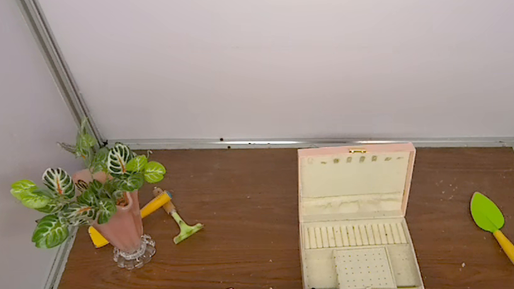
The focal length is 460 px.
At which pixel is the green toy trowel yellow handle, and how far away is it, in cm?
(485, 213), 109.1 cm
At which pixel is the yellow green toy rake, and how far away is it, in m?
(186, 230), 1.056 m
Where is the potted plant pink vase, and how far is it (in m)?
(102, 194), 0.874 m
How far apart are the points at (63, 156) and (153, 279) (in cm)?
32.2
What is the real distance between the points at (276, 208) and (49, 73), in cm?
61.4
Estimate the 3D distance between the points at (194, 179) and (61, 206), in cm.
43.0
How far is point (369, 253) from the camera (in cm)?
93.8
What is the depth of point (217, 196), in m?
1.137
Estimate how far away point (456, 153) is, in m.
1.225
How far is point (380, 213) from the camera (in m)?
0.992
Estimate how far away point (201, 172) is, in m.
1.190
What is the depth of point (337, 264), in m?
0.916
